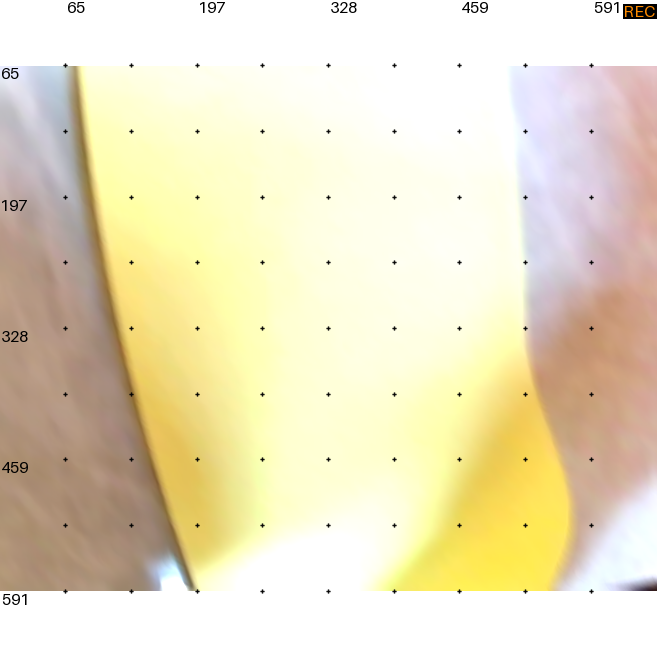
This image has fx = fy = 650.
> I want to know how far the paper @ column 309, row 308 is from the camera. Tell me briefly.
Estimated at 4.3 in.
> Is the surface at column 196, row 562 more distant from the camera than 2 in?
Yes.
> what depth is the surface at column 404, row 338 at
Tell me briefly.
Depth: 4.9 in.
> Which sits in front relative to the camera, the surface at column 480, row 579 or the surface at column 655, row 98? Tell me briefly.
The surface at column 480, row 579 is nearer the lens.
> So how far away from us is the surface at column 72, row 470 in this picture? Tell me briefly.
Somewhere near 3.3 in.
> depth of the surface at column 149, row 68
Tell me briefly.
The camera is 3.3 in from the surface at column 149, row 68.
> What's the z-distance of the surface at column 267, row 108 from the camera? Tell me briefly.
It's about 3.9 in away.
